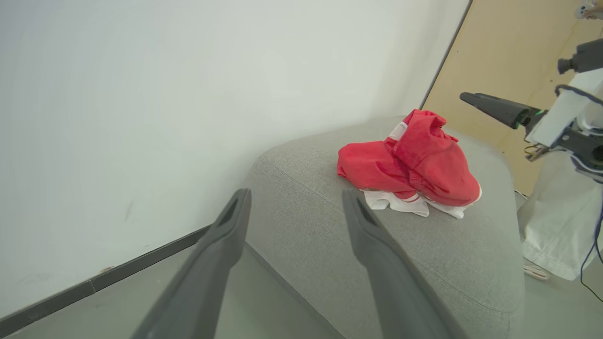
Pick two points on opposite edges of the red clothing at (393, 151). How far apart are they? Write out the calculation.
Actual size ≈ 17.9 cm
Edge pixels: (348, 145), (466, 162)
Apparent size = sqrt((466 - 348)^2 + (162 - 145)^2) = 119 px
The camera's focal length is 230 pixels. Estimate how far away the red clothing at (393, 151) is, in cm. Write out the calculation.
Distance from the camera = focal length * actual size / apparent size = 230 * 17.9 / 119 = 34.6 cm
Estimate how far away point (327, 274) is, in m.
0.390
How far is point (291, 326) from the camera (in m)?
0.506
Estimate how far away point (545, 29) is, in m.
1.087
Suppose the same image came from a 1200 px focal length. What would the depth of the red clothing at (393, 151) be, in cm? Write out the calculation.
Distance from the camera = focal length * actual size / apparent size = 1200 * 17.9 / 119 = 180.5 cm
